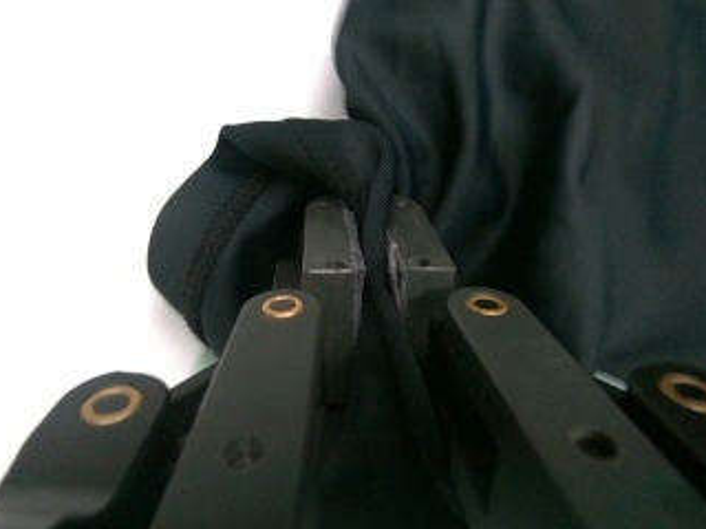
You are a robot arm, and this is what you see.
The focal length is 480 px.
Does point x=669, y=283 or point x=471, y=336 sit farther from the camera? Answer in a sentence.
Point x=669, y=283 is further.
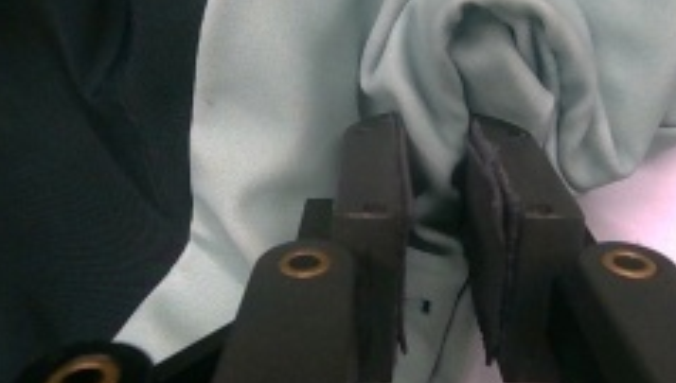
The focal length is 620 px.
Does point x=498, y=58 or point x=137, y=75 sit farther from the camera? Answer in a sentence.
Point x=137, y=75 is further.
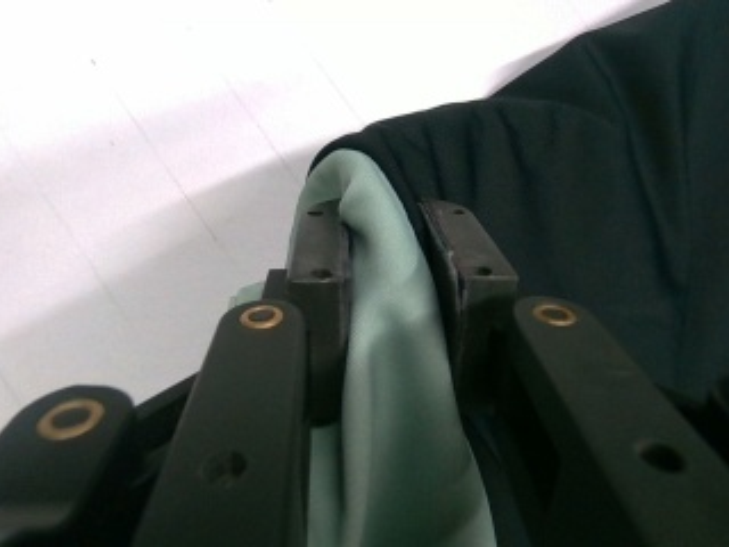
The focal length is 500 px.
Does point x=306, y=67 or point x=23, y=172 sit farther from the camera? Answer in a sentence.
Point x=306, y=67 is further.
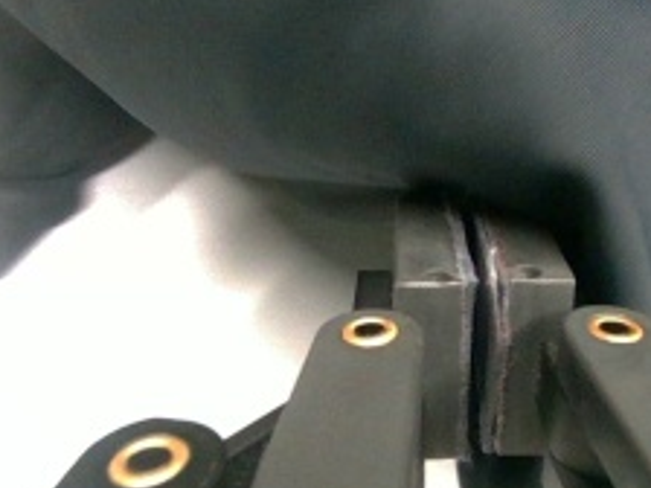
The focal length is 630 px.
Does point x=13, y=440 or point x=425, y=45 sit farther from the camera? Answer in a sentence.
Point x=13, y=440 is further.
